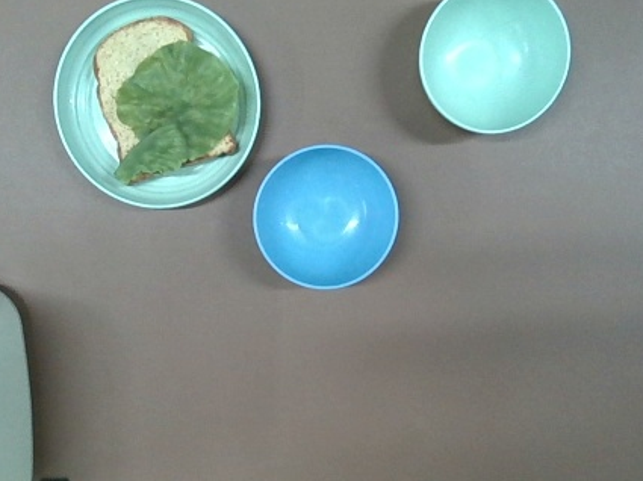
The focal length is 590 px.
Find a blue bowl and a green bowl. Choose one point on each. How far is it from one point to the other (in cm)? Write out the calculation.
Blue bowl: at (326, 207), depth ≈ 59.6 cm
Green bowl: at (493, 56), depth ≈ 56.5 cm
Offset across the image ≈ 21.5 cm
Depth offset = 59.6 - 56.5 = 3.1 cm
Straight-line distance = √(offset across the image² + depth offset²) = √(21.5² + 3.1²) = 21.7 cm
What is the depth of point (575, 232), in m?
0.603
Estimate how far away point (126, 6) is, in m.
0.549
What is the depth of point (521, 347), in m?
0.624
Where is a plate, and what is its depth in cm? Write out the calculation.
Location: (83, 129)
Edges: (55, 101), (260, 101)
Size in pixels = 260 - 55 = 205 px
Real size ≈ 19.9 cm
Distance = focal length · real size / size in pixels = 590 · 19.9 / 205 = 57.3 cm
